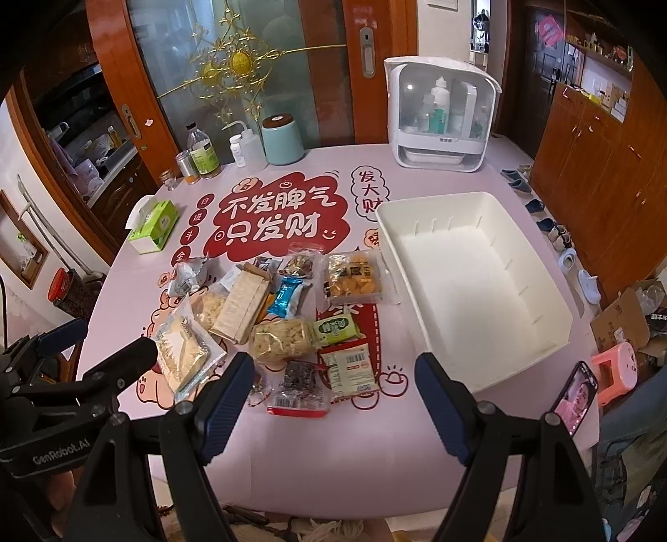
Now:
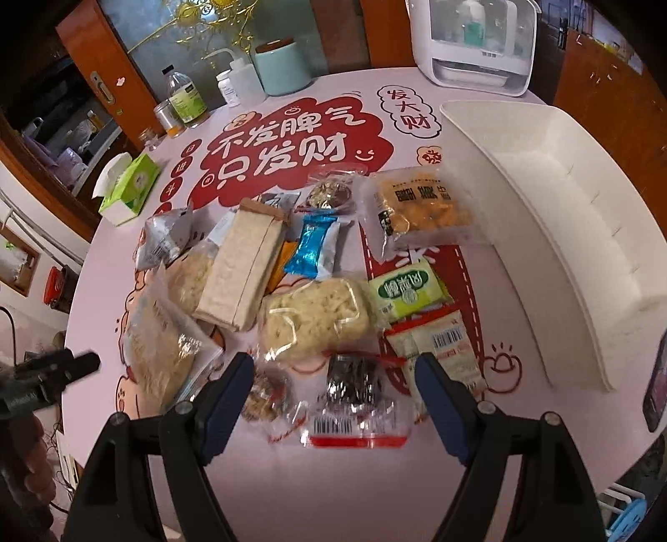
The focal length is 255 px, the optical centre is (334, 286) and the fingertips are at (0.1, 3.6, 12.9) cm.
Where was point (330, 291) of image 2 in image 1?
[291, 326]
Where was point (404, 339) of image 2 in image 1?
[330, 356]
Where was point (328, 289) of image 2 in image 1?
[290, 324]
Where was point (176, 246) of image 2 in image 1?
[197, 284]
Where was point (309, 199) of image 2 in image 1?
[286, 268]
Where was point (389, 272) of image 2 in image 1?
[327, 318]
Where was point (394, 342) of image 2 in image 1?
[324, 357]
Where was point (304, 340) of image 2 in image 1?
[273, 351]
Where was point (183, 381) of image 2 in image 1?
[196, 372]
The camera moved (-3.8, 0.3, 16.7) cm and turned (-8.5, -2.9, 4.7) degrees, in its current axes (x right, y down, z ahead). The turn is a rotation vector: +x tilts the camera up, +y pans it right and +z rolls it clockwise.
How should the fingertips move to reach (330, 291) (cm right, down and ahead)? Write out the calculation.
In image 1: (291, 326)
Lens distortion: small
With the camera's turn undone = (291, 326) rotated by (8.5, 2.9, -4.7) degrees = (306, 291)
Disparity in x = 306 − 330 = -24 px
Pixels from centre = 306 − 334 = -28 px
Depth = (focal length × move right − pixels from centre × move ahead) / disparity = (255 × (-3.8) − (-28) × 16.7) / (-24) = (-969 − (-467.6)) / (-24) = -501.4 / (-24) = 20.9 cm
Right of the camera = (x − centre x) × depth / focal length = (330 − 334) × 20.9 / 255 = -0.3 cm
Down from the camera = (y − centre y) × depth / focal length = (291 − 286) × 20.9 / 255 = 0.4 cm
From the fingertips = (right, down, depth) − fingertips = (-0.3, 0.4, 20.9) − (0.1, 3.6, 12.9) = (-0.4, -3.2, 8.0) cm
Between the fingers? no
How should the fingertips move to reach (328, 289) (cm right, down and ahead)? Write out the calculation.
In image 1: (290, 324)
Lens distortion: small
With the camera's turn undone = (290, 324) rotated by (8.5, 2.9, -4.7) degrees = (305, 289)
Disparity in x = 305 − 328 = -23 px
Pixels from centre = 305 − 334 = -29 px
Depth = (focal length × move right − pixels from centre × move ahead) / disparity = (255 × (-3.8) − (-29) × 16.7) / (-23) = (-969 − (-484.3)) / (-23) = -484.7 / (-23) = 21.1 cm
Right of the camera = (x − centre x) × depth / focal length = (328 − 334) × 21.1 / 255 = -0.5 cm
Down from the camera = (y − centre y) × depth / focal length = (289 − 286) × 21.1 / 255 = 0.2 cm
From the fingertips = (right, down, depth) − fingertips = (-0.5, 0.2, 21.1) − (0.1, 3.6, 12.9) = (-0.6, -3.4, 8.2) cm
Between the fingers? no
